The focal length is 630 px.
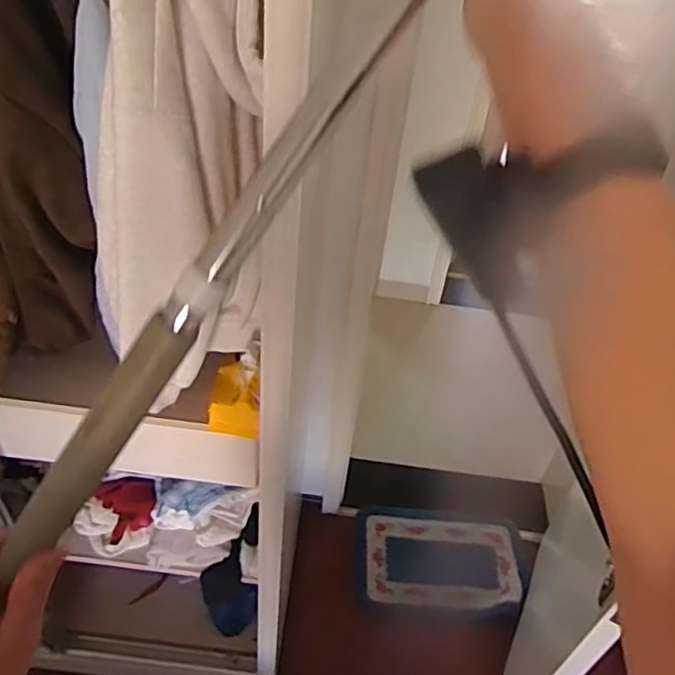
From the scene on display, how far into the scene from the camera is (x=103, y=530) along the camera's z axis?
1.71 meters

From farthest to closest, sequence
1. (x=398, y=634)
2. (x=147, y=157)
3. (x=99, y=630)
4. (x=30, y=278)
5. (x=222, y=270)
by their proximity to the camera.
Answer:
1. (x=398, y=634)
2. (x=99, y=630)
3. (x=30, y=278)
4. (x=147, y=157)
5. (x=222, y=270)

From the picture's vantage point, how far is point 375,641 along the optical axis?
221.8cm

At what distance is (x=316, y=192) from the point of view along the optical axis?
5.069ft

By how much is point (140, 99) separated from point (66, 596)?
1717 mm

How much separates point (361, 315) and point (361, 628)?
118.7 cm

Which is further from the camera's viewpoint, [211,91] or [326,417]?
[326,417]

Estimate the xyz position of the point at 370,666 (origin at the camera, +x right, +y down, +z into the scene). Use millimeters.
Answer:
(116, 1145, 2180)

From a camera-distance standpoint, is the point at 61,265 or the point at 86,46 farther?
the point at 61,265

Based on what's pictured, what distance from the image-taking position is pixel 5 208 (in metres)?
0.97

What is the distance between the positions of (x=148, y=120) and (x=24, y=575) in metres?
0.59

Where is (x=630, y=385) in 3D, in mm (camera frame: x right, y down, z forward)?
(118, 19, 251)

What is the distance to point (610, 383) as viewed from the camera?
25.8 cm

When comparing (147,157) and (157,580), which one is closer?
(147,157)

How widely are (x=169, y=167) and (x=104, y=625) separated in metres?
1.73

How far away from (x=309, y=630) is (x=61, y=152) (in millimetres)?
1898

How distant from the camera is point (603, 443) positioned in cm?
26.2

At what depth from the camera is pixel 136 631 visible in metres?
2.06

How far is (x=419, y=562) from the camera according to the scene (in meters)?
2.33

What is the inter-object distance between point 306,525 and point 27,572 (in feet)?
6.93

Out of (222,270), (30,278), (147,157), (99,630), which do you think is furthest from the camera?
(99,630)

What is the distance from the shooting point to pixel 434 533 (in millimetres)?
2417

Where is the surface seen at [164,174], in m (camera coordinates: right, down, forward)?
(-0.233, -0.219, 0.844)
